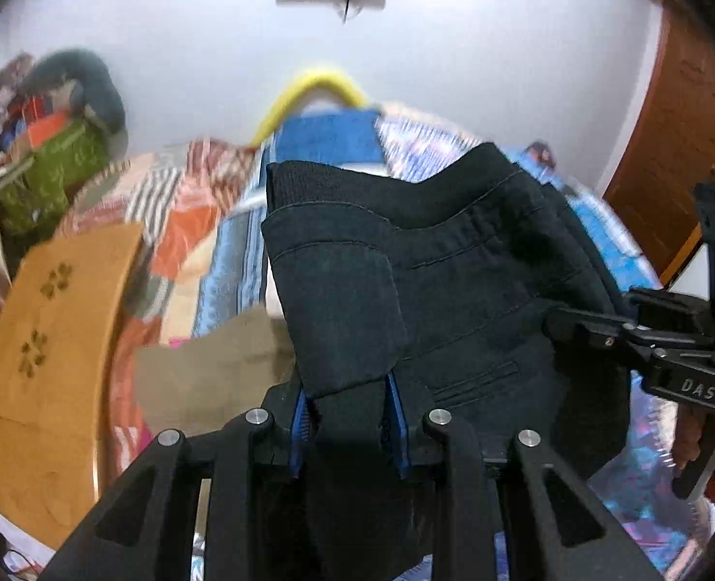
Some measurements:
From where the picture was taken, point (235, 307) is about 29.1 cm away.
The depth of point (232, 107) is 97.8 cm.
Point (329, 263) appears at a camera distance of 10.7 cm.
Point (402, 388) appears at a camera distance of 9.1 cm.
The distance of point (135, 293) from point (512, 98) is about 169.2 cm.
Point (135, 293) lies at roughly 37.0 cm from the camera.
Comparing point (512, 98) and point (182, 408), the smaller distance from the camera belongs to point (182, 408).
